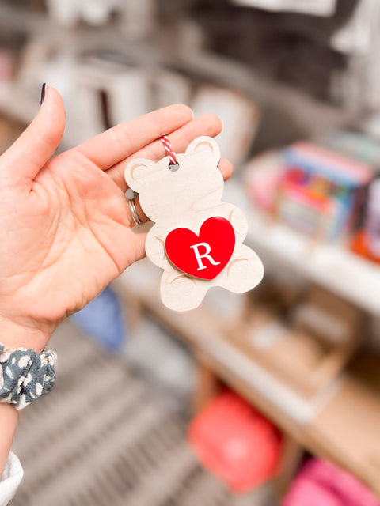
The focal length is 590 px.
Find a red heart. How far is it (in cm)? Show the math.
Location: (202, 248)
Endpoints: (169, 258), (234, 236)
Size in pixels = √((234 − 169)² + (258 − 236)²) = 69 px
Physical size ≈ 4.3 cm
Distance = focal length × physical size / size in pixels = 590 × 4.3 / 69 = 36.8 cm
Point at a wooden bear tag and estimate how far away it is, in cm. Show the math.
Location: (193, 227)
Endpoints: (166, 157), (214, 285)
Size in pixels = √((214 − 166)² + (285 − 157)²) = 137 px
Physical size ≈ 8.4 cm
Distance = focal length × physical size / size in pixels = 590 × 8.4 / 137 = 36.2 cm
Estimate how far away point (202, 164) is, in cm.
35.6
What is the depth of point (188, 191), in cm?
35.8
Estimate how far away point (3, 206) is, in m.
0.37
